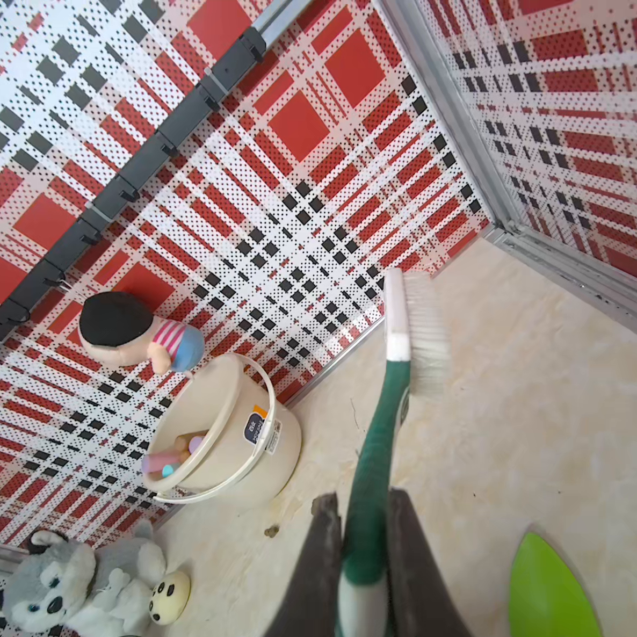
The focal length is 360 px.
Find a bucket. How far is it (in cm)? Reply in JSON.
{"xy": [240, 466], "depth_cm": 53.9}
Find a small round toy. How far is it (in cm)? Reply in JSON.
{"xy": [169, 598], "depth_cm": 59.1}
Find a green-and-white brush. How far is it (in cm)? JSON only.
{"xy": [416, 334], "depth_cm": 16.2}
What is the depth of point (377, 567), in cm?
7.7
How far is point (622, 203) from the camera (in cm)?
41.1
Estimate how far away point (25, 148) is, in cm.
47.9
